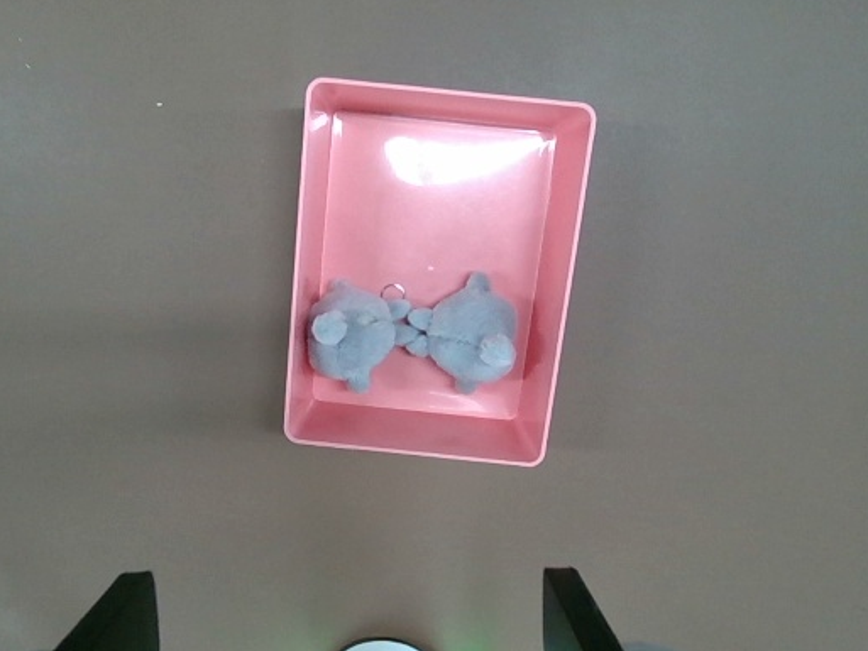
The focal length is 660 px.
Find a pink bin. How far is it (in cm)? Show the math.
Location: (432, 186)
Edge pixels: (417, 453), (452, 91)
Span in the image = sqrt((452 - 417)**2 + (453 - 91)**2) = 364 px
Real span ~ 32.5 cm
Distance = focal length * real span / span in the image = 660 * 32.5 / 364 = 58.9 cm
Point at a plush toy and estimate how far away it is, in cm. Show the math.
Location: (469, 330)
Edge pixels: (443, 301), (492, 381)
Span in the image = sqrt((492 - 443)**2 + (381 - 301)**2) = 94 px
Real span ~ 9.0 cm
Distance = focal length * real span / span in the image = 660 * 9.0 / 94 = 63.2 cm
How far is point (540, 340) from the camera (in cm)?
63.1
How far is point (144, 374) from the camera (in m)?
0.698
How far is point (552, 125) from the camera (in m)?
0.608
